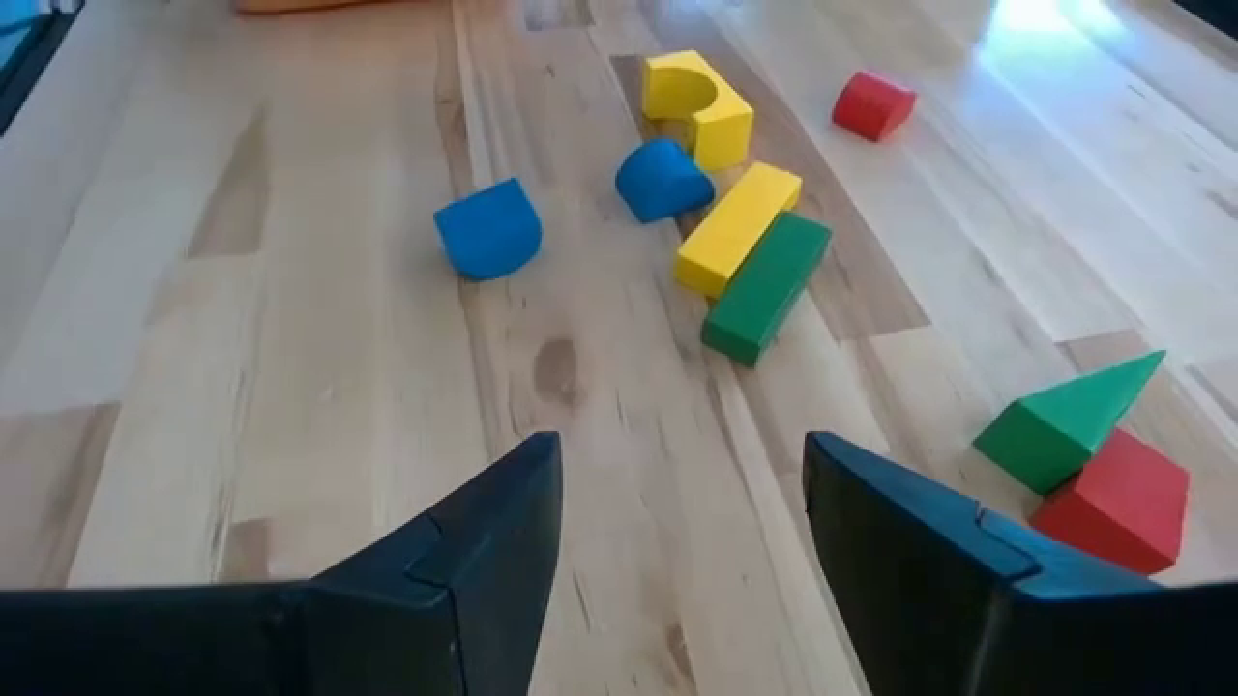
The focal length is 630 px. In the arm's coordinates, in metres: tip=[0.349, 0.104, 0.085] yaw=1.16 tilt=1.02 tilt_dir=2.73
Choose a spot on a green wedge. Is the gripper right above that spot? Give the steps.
Green wedge: pixel (1064, 424)
Going straight down, the gripper lands at: (667, 612)
Error right in the picture: about 0.124 m
Error up in the picture: about 0.049 m
Picture right, in the arm's axes = (cos(yaw), sin(yaw)) = (cos(1.16), sin(1.16)) = (0.399, 0.917)
Picture up, in the arm's axes = (-sin(yaw), cos(yaw)) = (-0.917, 0.399)
Move = error right * picture right + error up * picture up = 0.124 * (0.399, 0.917) + 0.049 * (-0.917, 0.399) = (0.005, 0.133) m
New position = tip + move = (0.349, 0.104) + (0.005, 0.133) = (0.354, 0.237) m
Length of the move = sqrt(0.005^2 + 0.133^2) = 0.133 m
Lined up (within 0.02 m)? 0.133 >= 0.02, so no
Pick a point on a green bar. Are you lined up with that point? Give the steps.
Green bar: pixel (768, 285)
Going straight down, the gripper lands at: (667, 612)
Error right in the picture: about 0.044 m
Error up in the picture: about 0.120 m
Picture right, in the arm's axes = (cos(yaw), sin(yaw)) = (cos(1.16), sin(1.16)) = (0.399, 0.917)
Picture up, in the arm's axes = (-sin(yaw), cos(yaw)) = (-0.917, 0.399)
Move = error right * picture right + error up * picture up = 0.044 * (0.399, 0.917) + 0.120 * (-0.917, 0.399) = (-0.092, 0.088) m
New position = tip + move = (0.349, 0.104) + (-0.092, 0.088) = (0.257, 0.192) m
Length of the move = sqrt((-0.092)^2 + 0.088^2) = 0.127 m
Lined up (within 0.02 m)? 0.127 >= 0.02, so no
